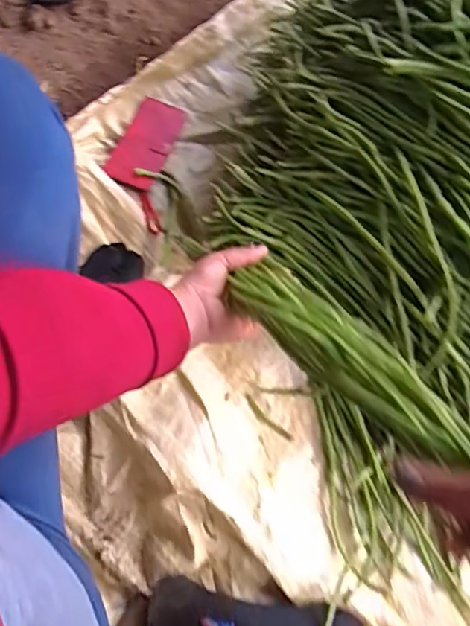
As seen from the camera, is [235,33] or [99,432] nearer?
[99,432]

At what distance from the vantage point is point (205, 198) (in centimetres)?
78.2

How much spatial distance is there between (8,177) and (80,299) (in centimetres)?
11.6

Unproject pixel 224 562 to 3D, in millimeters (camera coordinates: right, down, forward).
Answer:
(-21, 276, 683)

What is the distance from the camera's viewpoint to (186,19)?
2.902 ft

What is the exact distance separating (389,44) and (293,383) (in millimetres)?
447

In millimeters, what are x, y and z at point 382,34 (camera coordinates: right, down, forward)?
(183, -345, 607)

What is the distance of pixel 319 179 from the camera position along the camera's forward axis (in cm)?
65.5

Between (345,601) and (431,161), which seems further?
(345,601)

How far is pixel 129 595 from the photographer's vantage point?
66.7 cm

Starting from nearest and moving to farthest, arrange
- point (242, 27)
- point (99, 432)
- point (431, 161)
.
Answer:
point (431, 161) < point (99, 432) < point (242, 27)

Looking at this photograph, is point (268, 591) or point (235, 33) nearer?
point (268, 591)

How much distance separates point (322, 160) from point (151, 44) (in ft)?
1.391

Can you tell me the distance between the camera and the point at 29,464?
1.972ft

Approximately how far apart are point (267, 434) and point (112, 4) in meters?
0.762

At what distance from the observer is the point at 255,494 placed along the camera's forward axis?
68.2 centimetres

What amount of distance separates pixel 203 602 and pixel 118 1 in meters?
0.926

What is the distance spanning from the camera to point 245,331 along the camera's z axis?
1.846 feet

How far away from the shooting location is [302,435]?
0.729 m

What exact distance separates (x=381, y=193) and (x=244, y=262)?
0.632 ft

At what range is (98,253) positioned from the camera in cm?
71.9

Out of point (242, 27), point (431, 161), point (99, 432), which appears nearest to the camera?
point (431, 161)

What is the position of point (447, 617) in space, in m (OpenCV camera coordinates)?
(0.221, 0.316, 0.703)
